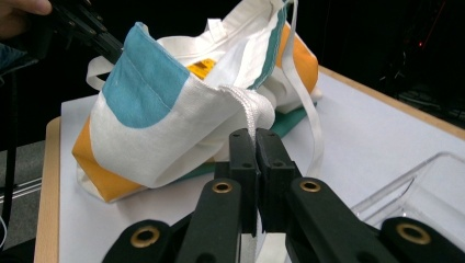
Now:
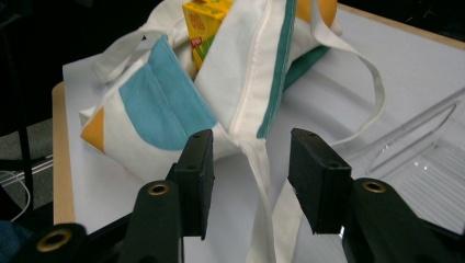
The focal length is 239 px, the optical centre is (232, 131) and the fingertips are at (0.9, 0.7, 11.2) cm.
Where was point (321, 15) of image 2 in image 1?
[301, 80]
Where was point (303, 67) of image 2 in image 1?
[286, 125]
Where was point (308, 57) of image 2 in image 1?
[292, 119]
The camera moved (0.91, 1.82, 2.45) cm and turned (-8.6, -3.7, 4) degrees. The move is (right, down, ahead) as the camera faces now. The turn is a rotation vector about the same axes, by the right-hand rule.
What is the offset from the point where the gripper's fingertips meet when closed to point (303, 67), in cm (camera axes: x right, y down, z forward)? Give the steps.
Match in image 1: (286, 125)
Lens distortion: small
Without the rotation = (286, 125) rotated by (8.6, 3.7, -4) degrees = (302, 84)
Disparity in y = 84 − 67 = 17 px
Pixels from centre = 84 − 131 = -47 px
Depth = (focal length × move down − pixels from centre × move ahead) ÷ disparity = (239 × 1.82 − (-47) × 2.45) ÷ 17 = (434.98 − (-115.15)) ÷ 17 = 550.13 ÷ 17 = 32.4 cm
Right of the camera = (x − centre x) × depth ÷ focal length = (303 − 232) × 32.4 ÷ 239 = 9.6 cm
Down from the camera = (y − centre y) × depth ÷ focal length = (67 − 131) × 32.4 ÷ 239 = -8.7 cm
From the fingertips = (right, down, depth) − fingertips = (9.6, -8.7, 32.4) − (0.9, 0.7, 11.2) = (8.7, -9.4, 21.2) cm
Is that point where the fingertips would close? no
